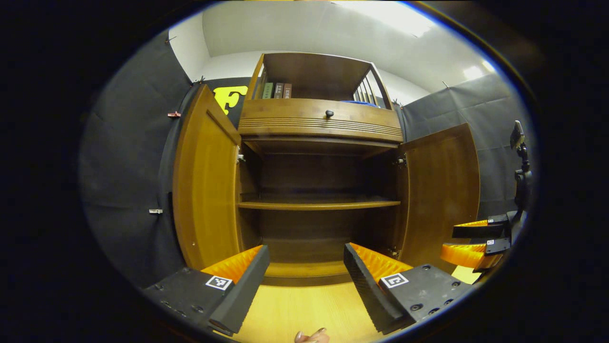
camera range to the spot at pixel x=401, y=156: 45.8 cm
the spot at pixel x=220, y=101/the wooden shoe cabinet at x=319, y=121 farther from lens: the spot at pixel x=220, y=101
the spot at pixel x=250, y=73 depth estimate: 95.9 cm
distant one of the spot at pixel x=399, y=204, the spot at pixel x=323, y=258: the spot at pixel x=323, y=258
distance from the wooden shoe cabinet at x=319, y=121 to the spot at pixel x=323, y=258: 63.7 cm
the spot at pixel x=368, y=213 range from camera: 74.4 cm
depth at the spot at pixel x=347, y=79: 72.5 cm
